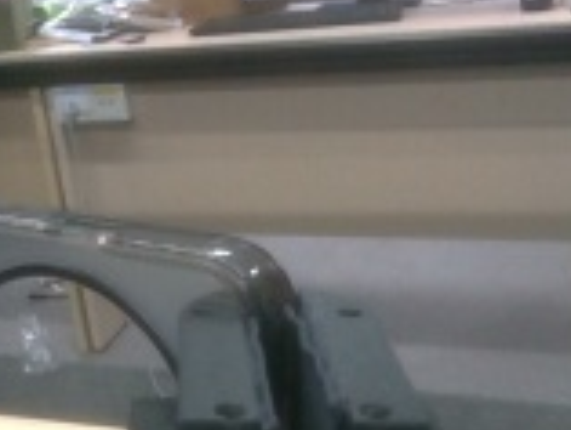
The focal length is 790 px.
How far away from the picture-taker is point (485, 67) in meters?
1.54

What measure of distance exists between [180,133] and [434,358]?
783 millimetres

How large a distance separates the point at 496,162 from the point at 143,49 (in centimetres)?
71.3

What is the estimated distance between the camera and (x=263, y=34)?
1573 millimetres

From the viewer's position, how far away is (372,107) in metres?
1.62

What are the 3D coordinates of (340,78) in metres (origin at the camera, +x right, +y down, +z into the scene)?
(0.101, -0.262, 1.605)

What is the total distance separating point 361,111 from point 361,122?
0.87 inches

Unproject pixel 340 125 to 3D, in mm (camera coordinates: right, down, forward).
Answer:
(104, -175, 1645)

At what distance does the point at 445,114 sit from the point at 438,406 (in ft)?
1.96

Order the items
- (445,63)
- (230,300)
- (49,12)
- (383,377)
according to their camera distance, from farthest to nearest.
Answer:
1. (49,12)
2. (445,63)
3. (230,300)
4. (383,377)

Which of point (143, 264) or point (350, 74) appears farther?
point (350, 74)

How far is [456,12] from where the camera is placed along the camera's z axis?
1.61 metres

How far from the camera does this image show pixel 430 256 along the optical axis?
7.856ft

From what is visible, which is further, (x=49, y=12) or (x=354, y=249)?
(x=354, y=249)

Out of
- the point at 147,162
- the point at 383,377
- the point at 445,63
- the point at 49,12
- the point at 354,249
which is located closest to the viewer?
the point at 383,377

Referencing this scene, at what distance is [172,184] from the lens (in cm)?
177.1

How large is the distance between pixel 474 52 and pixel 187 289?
141.7cm

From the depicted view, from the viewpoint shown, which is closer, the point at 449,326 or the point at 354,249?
the point at 449,326

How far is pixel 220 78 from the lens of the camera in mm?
1647

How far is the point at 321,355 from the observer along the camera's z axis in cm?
9.2

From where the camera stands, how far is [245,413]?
0.257 ft

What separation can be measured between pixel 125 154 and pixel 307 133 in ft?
1.36

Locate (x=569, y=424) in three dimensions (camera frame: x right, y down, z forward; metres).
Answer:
(0.562, 0.420, 1.607)
